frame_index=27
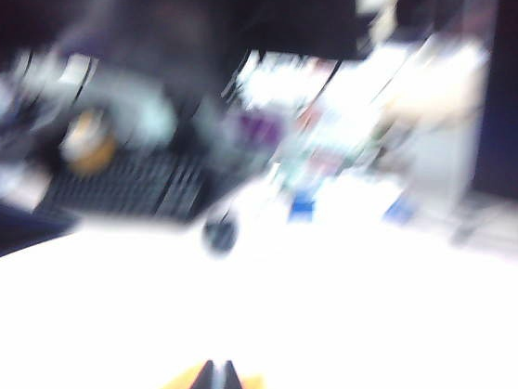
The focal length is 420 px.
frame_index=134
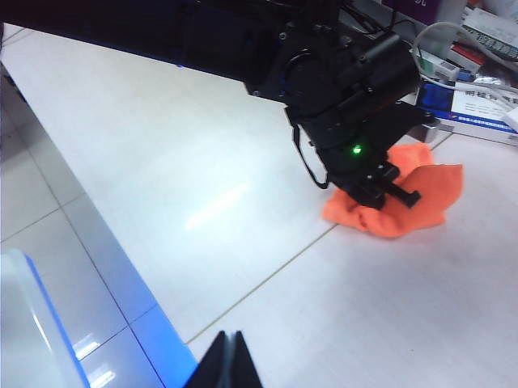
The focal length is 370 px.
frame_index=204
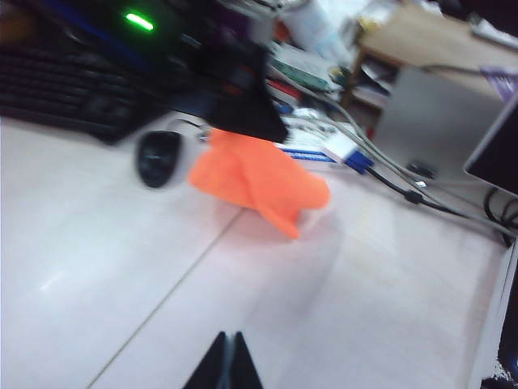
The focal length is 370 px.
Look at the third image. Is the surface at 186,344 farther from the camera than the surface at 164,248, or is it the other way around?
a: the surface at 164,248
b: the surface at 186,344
a
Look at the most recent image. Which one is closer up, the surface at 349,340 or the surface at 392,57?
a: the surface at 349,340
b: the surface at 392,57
a
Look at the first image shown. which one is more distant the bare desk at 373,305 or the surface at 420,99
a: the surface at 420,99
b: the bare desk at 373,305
a
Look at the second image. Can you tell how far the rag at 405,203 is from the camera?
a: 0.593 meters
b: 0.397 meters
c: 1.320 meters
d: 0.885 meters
b
